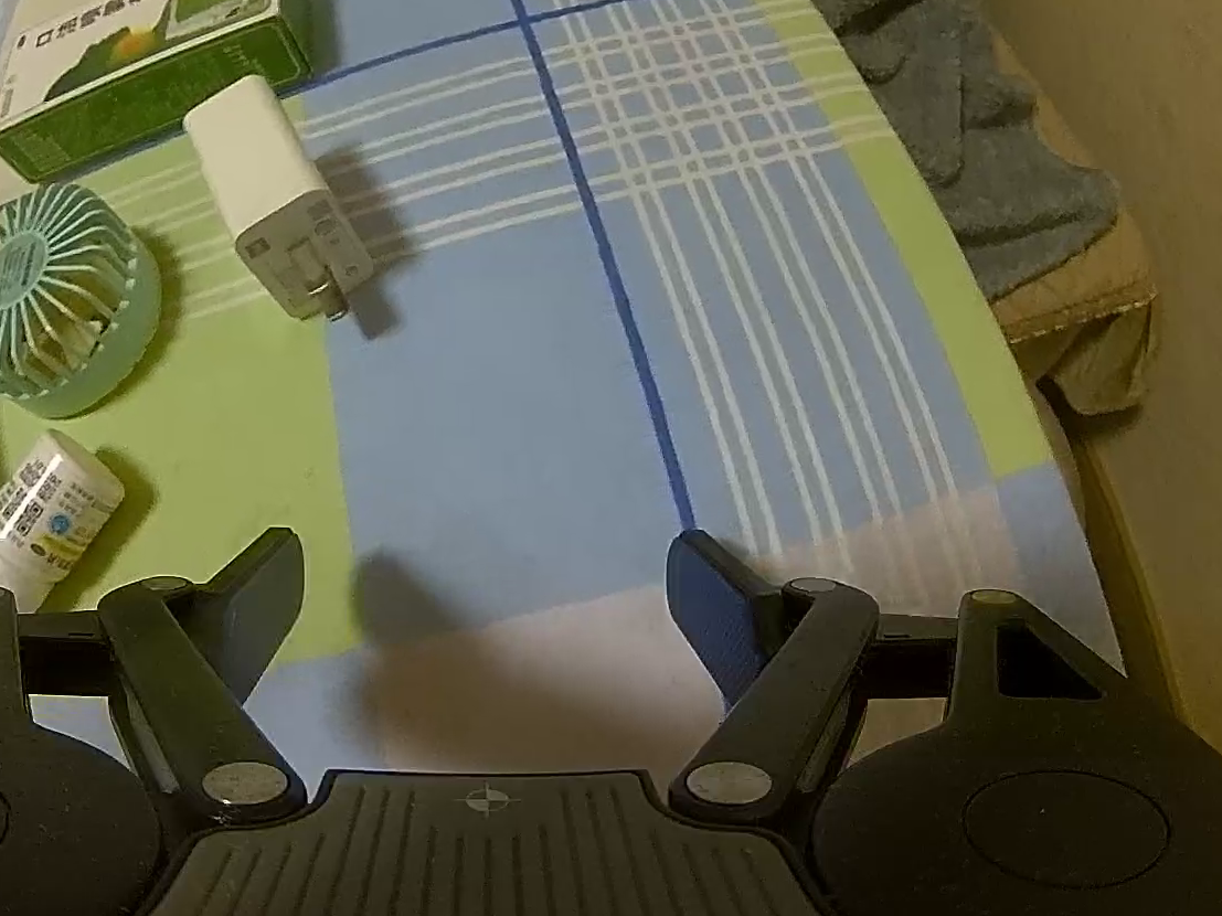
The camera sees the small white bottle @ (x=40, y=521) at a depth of 17.8 cm.
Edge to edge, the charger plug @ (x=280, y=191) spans 2.5 cm.
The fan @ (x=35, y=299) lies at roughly 19.8 cm from the camera.
